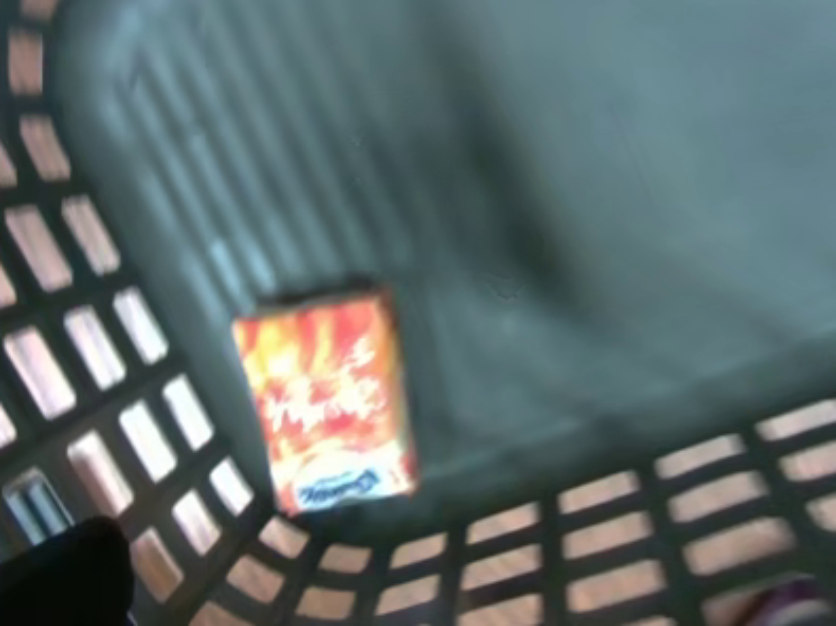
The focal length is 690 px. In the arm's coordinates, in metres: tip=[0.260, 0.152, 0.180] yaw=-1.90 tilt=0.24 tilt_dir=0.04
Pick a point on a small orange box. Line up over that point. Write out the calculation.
Small orange box: pixel (318, 354)
Spot straight below the gripper: (515, 304)
Error right in the picture: about -0.067 m
Error up in the picture: about -0.013 m
Picture right, in the arm's axes = (cos(yaw), sin(yaw)) = (cos(-1.90), sin(-1.90)) = (-0.323, -0.946)
Picture up, in the arm's axes = (-sin(yaw), cos(yaw)) = (0.946, -0.323)
Move = error right * picture right + error up * picture up = -0.067 * (-0.323, -0.946) + (-0.013) * (0.946, -0.323) = (0.009, 0.068) m
New position = tip + move = (0.260, 0.152) + (0.009, 0.068) = (0.269, 0.220) m
Distance to move = sqrt(0.009^2 + 0.068^2) = 0.069 m
Lined up already (within 0.02 m)? 0.069 >= 0.02, so no
